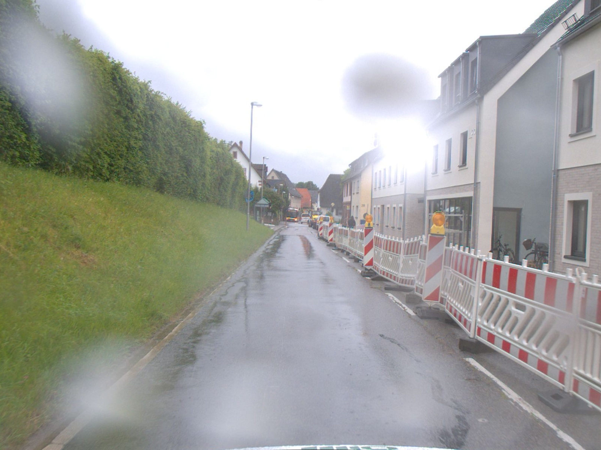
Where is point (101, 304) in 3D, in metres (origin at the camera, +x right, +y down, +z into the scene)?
(-2.49, 0.95, 7.66)

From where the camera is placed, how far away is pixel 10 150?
13178 millimetres

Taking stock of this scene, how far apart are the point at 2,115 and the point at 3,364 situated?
29.6 feet

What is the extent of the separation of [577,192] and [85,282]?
11.6 metres

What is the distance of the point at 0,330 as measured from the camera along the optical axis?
524cm

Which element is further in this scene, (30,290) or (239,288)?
(239,288)

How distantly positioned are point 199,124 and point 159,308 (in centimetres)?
2503

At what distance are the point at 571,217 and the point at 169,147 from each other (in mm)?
17057

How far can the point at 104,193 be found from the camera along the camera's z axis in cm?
1466

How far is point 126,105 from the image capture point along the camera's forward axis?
1997 centimetres

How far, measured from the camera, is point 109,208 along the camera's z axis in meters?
13.4

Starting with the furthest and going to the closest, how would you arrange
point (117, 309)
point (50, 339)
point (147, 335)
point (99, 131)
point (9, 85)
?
point (99, 131)
point (9, 85)
point (117, 309)
point (147, 335)
point (50, 339)

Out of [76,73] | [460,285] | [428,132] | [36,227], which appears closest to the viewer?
[36,227]

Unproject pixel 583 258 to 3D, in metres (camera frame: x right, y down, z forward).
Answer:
(6.64, 0.74, 14.04)

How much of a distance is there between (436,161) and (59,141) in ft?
64.7

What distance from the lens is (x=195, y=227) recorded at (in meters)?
20.6

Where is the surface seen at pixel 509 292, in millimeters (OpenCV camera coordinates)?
(2259, 697, 6486)

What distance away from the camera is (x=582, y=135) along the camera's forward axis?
563 inches

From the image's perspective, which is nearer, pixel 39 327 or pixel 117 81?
pixel 39 327

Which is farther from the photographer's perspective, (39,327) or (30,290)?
(30,290)

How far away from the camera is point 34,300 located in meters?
6.37

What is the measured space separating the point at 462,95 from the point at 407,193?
11.3 metres

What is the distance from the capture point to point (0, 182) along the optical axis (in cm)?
893
